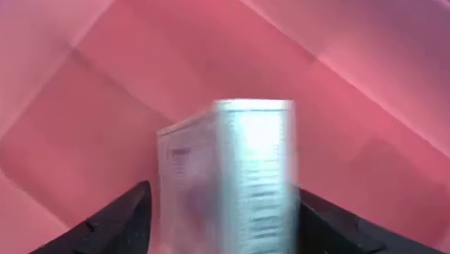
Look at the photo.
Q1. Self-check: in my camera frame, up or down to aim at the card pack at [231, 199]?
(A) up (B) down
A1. A

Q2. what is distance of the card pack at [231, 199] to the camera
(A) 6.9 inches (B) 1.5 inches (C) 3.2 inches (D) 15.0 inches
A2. C

